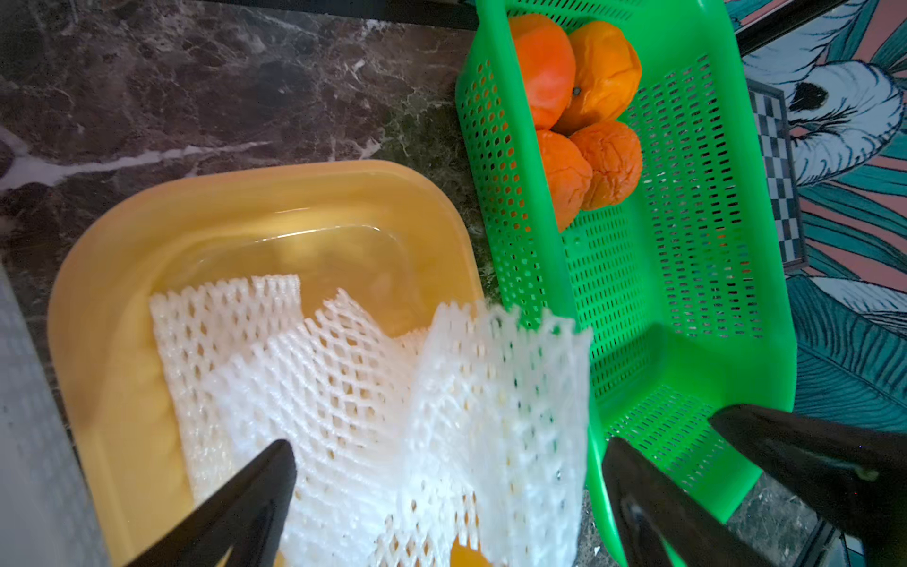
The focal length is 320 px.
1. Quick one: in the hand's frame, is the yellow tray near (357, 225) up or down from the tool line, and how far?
up by 0.022 m
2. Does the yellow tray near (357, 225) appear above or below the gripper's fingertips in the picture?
above
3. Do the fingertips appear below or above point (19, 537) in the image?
above
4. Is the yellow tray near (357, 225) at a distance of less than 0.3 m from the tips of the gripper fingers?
yes
